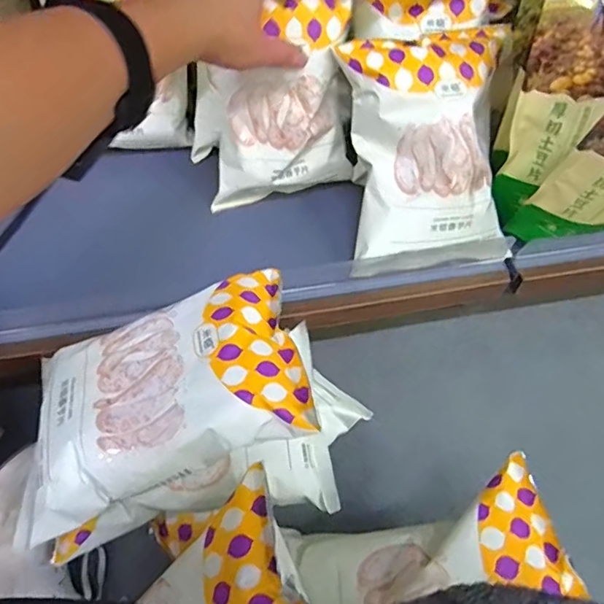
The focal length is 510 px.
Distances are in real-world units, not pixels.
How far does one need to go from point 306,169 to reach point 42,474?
14.12 inches

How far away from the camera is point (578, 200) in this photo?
43.6cm

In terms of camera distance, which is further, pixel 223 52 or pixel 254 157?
pixel 254 157

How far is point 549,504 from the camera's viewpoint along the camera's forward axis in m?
0.527

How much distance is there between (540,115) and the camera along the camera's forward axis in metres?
0.461

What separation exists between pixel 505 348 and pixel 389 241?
24.0cm

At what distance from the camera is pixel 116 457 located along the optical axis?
35.2cm

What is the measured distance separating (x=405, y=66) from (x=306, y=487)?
0.356 meters

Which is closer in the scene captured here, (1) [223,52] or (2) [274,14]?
(1) [223,52]

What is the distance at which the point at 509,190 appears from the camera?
513 millimetres

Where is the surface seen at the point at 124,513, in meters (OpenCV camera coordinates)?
(-0.137, 0.163, 0.396)

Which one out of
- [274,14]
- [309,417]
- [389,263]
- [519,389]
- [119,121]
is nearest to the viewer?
[119,121]

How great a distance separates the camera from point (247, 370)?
13.95 inches

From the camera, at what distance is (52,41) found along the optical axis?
235mm

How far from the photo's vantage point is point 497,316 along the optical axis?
0.636 meters

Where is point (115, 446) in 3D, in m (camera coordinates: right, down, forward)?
(-0.128, 0.099, 0.352)

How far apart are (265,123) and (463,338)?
337mm

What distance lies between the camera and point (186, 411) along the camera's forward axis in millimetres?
349

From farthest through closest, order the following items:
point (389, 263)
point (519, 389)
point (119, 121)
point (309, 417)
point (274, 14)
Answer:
point (519, 389) → point (389, 263) → point (274, 14) → point (309, 417) → point (119, 121)

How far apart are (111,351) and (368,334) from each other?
31.5 centimetres

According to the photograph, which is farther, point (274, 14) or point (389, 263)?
point (389, 263)

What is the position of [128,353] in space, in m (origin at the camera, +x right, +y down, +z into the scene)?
(-0.134, 0.040, 0.396)

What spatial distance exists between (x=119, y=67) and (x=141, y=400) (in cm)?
21.6
